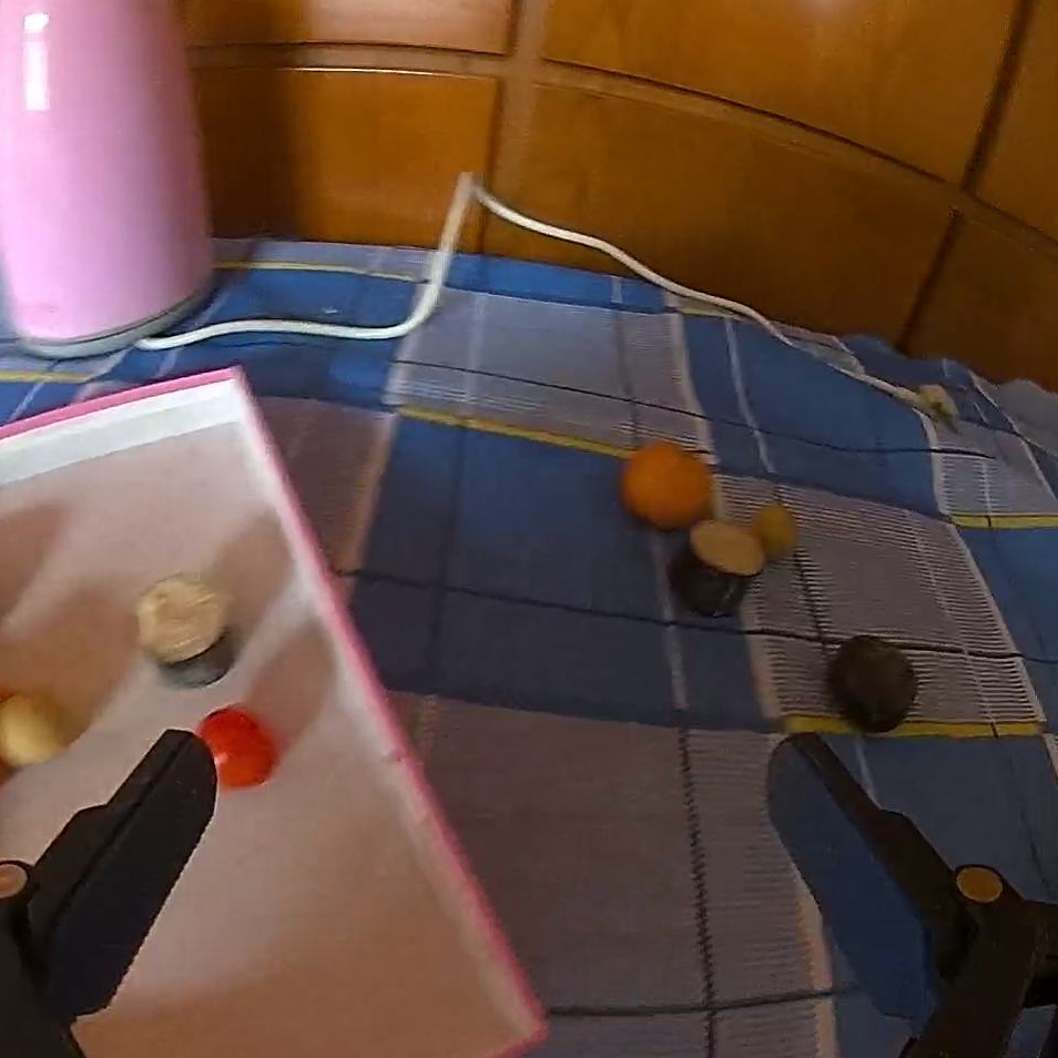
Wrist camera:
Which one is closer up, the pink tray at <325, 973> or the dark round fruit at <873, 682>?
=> the pink tray
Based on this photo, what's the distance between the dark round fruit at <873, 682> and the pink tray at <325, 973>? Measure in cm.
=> 22 centimeters
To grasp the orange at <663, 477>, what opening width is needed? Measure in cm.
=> 4 centimeters
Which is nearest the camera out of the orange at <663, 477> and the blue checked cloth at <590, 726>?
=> the blue checked cloth
